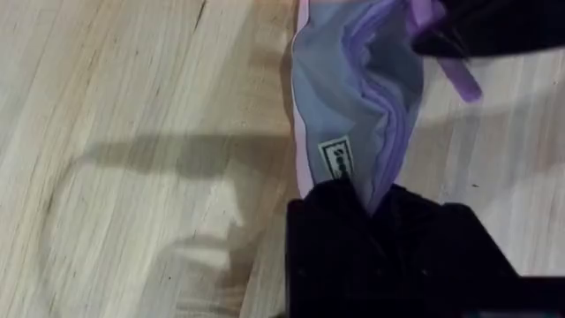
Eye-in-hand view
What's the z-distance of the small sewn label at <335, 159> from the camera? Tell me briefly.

Its depth is about 19.1 centimeters.

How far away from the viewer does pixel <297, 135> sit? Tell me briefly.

The depth is 21.1 centimeters.

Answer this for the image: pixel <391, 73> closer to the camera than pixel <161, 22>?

yes

